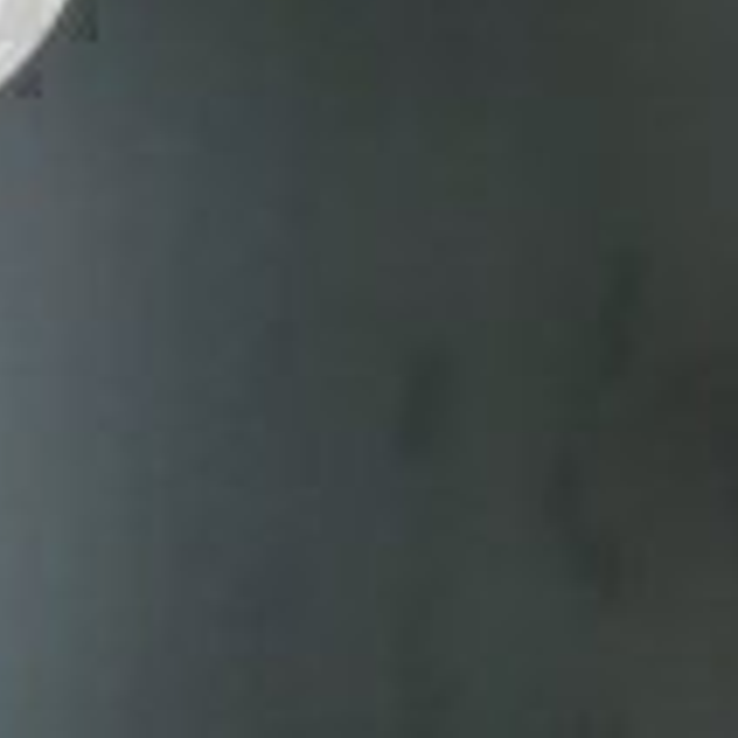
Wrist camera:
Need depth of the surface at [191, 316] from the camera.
~21.7 centimeters
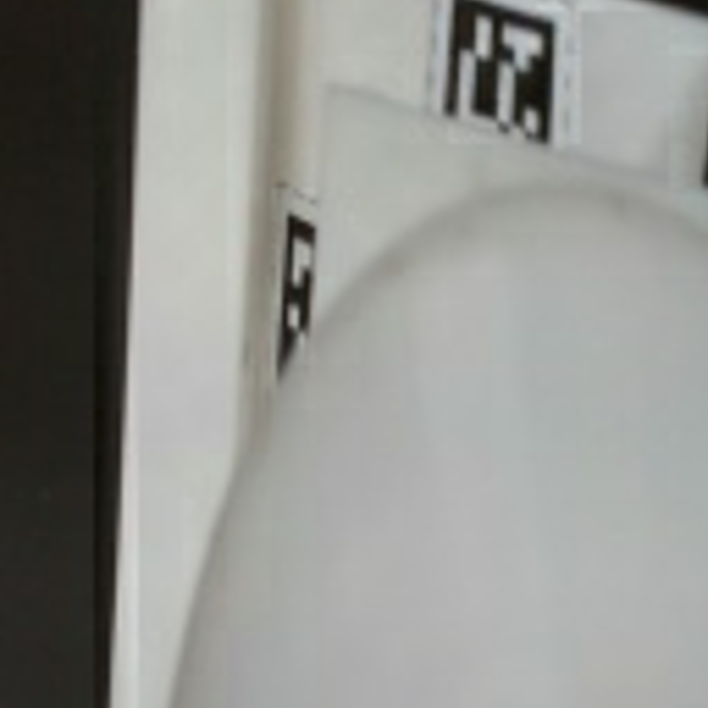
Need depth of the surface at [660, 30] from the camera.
~17.0 centimeters
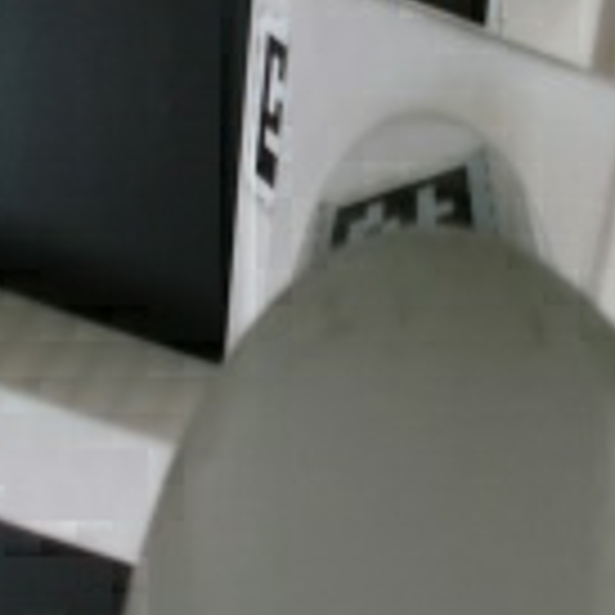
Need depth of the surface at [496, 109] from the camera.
~11.5 centimeters
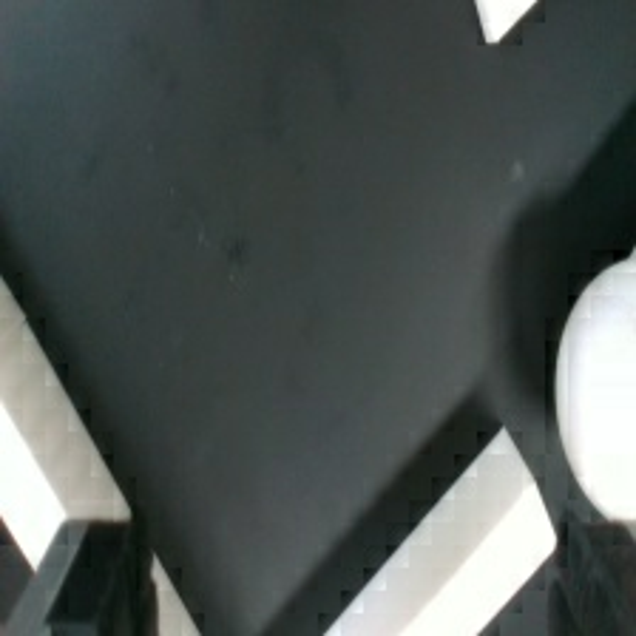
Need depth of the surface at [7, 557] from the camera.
~20.9 centimeters
